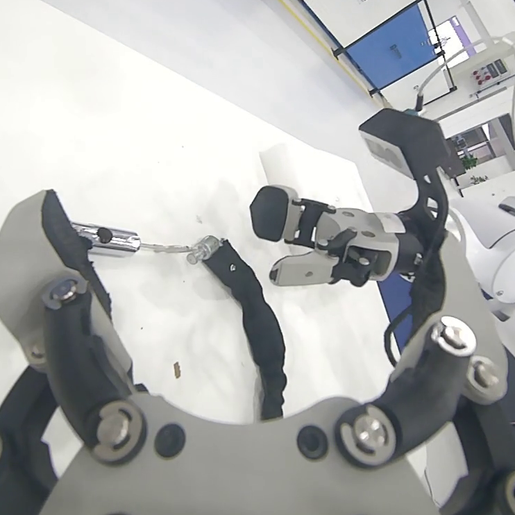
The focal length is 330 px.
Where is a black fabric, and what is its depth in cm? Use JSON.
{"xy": [258, 320], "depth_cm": 31.4}
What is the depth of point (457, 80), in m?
4.609
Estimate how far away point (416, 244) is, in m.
0.284
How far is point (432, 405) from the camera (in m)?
0.066
